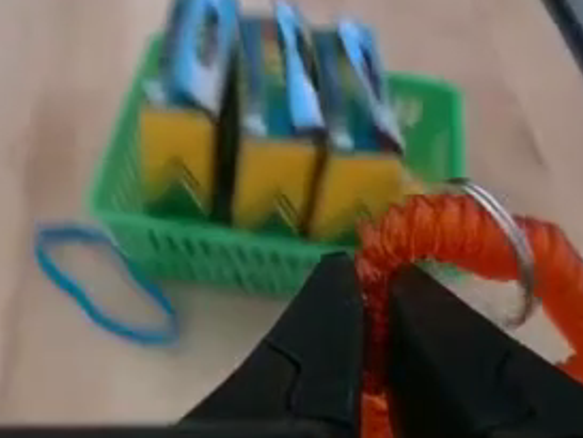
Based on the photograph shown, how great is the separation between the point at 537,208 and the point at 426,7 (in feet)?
0.573

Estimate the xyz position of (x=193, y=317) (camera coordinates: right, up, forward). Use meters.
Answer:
(-0.043, -0.043, 0.310)

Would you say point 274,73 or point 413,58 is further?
point 413,58

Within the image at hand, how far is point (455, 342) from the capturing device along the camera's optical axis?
76mm

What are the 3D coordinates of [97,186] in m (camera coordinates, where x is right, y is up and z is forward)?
(-0.076, 0.013, 0.274)

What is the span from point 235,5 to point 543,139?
0.216 metres

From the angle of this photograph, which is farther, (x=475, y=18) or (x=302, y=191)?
(x=475, y=18)

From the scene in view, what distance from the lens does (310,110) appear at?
0.798ft

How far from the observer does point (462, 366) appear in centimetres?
7.1

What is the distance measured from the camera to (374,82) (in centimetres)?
26.2

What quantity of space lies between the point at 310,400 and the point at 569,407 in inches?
0.92

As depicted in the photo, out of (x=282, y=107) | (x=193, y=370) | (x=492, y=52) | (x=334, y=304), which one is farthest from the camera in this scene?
(x=492, y=52)

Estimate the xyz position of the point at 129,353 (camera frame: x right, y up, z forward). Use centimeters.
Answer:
(-6.8, -5.6, 29.7)

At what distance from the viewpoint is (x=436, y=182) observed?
0.321 m

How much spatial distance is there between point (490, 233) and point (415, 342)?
40 millimetres

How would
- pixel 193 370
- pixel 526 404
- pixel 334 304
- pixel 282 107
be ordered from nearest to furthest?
pixel 526 404
pixel 334 304
pixel 282 107
pixel 193 370

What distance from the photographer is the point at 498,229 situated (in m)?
0.113

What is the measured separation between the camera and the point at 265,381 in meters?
0.068

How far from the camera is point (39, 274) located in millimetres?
313

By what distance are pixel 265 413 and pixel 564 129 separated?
39.5cm

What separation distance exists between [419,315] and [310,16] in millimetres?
390

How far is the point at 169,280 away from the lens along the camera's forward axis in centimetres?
31.7

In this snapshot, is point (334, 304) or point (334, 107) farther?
point (334, 107)
